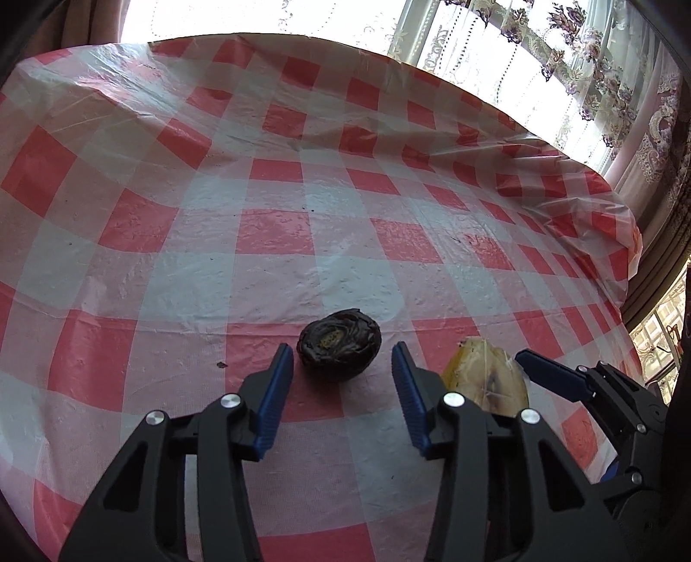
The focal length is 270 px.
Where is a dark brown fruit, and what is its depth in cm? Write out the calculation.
Location: (337, 346)
Edge pixels: (302, 362), (379, 330)
Span in pixels = √((379 − 302)² + (362 − 330)²) = 83 px
Actual span ≈ 3.9 cm
Distance = focal length × actual span / span in pixels = 270 × 3.9 / 83 = 12.7 cm
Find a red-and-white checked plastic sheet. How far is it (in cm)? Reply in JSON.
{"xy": [198, 198], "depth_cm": 19.8}
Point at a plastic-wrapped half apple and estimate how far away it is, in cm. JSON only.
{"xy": [480, 371], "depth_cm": 11.8}
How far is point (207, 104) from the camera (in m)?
0.248
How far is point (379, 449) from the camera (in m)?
0.110
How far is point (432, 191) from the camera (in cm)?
32.9
